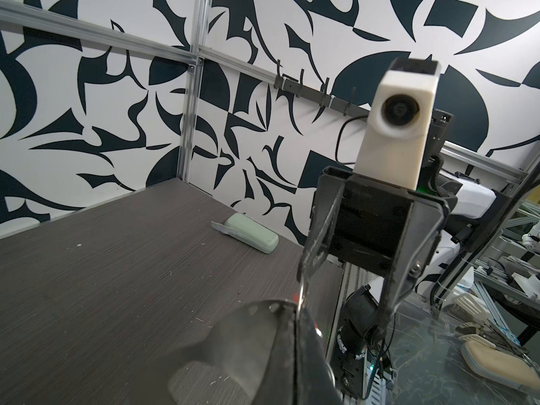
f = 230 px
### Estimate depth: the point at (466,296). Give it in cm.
66.1 centimetres

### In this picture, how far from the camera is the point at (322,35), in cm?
61.4 centimetres

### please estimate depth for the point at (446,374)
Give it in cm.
51.4 centimetres

